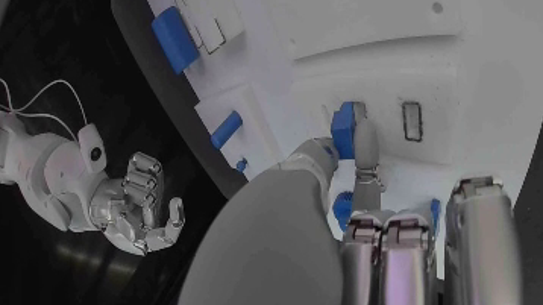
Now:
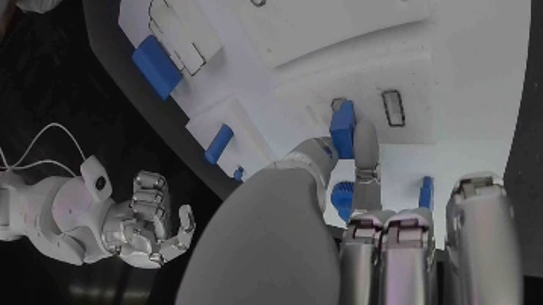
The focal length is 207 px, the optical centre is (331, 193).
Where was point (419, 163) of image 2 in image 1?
[432, 183]
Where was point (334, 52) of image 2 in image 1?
[359, 54]
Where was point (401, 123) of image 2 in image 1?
[417, 138]
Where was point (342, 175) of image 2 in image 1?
[343, 182]
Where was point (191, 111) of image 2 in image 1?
[203, 92]
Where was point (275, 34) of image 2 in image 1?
[301, 24]
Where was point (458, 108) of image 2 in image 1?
[477, 132]
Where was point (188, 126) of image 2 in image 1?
[197, 108]
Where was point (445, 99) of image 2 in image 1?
[464, 121]
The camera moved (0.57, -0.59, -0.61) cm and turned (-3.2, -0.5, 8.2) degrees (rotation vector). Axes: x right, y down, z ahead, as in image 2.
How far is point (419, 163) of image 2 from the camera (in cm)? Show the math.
In image 1: (432, 183)
Lens distortion: too large to triangulate
Estimated depth ≈ 15.7 cm
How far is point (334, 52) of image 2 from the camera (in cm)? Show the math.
In image 1: (359, 54)
Lens distortion: too large to triangulate
Estimated depth ≈ 11.8 cm
